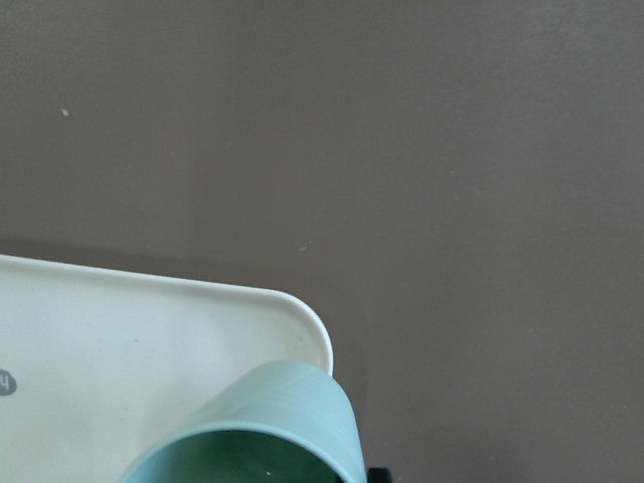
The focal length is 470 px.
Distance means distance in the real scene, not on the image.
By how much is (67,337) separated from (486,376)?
23.2 cm

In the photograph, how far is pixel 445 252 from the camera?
230 millimetres

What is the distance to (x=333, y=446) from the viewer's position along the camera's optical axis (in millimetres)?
156

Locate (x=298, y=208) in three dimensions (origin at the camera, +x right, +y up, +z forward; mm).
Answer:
(-13, 16, 243)

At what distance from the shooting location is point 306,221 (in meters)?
0.24

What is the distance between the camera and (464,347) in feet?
0.76

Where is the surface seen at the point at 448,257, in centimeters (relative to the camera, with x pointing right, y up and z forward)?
(6.2, -0.8, 23.0)

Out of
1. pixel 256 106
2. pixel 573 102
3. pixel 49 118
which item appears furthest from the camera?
pixel 49 118

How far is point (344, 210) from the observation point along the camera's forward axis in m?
0.24

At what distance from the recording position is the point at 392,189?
0.23 meters

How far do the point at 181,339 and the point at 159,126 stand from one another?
0.12m

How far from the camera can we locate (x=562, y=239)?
22.0cm

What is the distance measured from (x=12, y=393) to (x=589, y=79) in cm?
35.7

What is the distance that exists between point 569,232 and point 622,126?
54mm

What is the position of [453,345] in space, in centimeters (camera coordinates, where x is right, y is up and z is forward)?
(6.5, -5.2, 23.1)

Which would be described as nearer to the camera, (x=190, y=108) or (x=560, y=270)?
(x=560, y=270)

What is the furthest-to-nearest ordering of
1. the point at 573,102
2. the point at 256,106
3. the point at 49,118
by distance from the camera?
the point at 49,118
the point at 256,106
the point at 573,102

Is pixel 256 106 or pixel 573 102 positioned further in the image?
pixel 256 106

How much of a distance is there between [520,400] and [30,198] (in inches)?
11.44

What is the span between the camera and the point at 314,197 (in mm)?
242

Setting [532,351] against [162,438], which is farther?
[162,438]

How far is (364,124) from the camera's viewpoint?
235 mm

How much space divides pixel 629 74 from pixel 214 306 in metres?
0.23
